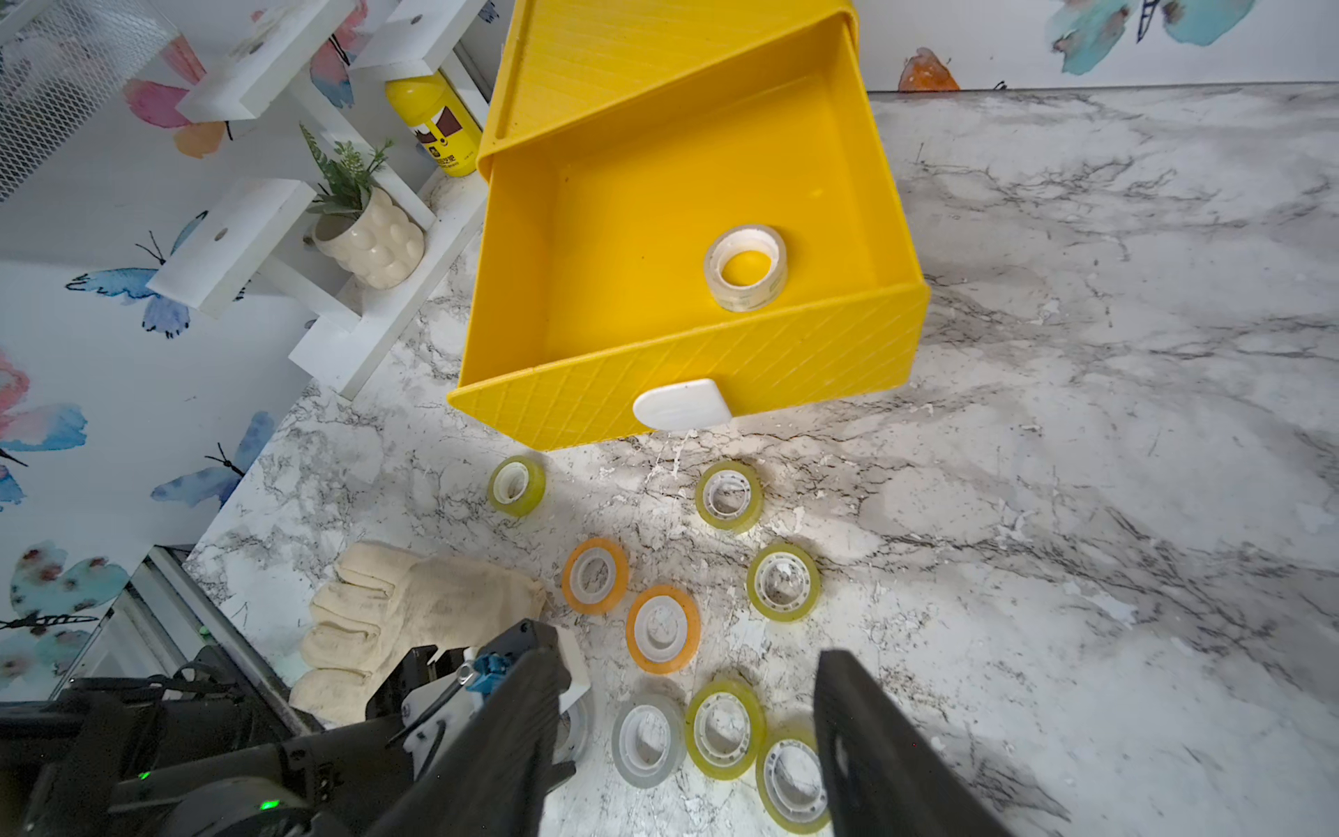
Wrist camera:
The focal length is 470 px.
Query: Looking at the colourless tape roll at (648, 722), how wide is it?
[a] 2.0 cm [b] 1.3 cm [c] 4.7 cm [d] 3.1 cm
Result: c
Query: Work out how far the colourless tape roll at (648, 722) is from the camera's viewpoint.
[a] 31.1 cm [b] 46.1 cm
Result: a
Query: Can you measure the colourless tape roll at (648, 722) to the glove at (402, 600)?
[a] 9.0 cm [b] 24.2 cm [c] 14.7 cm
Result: b
